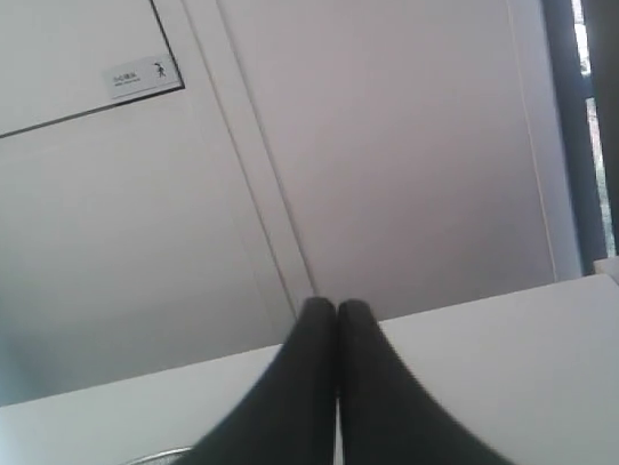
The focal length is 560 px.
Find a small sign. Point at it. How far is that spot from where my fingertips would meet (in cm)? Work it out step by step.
Where the fingertips would meet: at (339, 350), depth ~ 12.0 cm
Small sign: at (143, 75), depth ~ 119.7 cm
Forward = object depth - fingertip depth = 119.7 - 12.0 = 107.7 cm
Right of the fingertips ~ -40.2 cm
Down from the fingertips ~ -27.9 cm
Total distance = sqrt(forward**2 + right**2 + down**2) = sqrt(107.7**2 + (-40.2)**2 + (-27.9)**2) = 118.3 cm
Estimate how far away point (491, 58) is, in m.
1.126
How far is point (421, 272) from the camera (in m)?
1.297
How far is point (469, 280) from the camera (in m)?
1.298
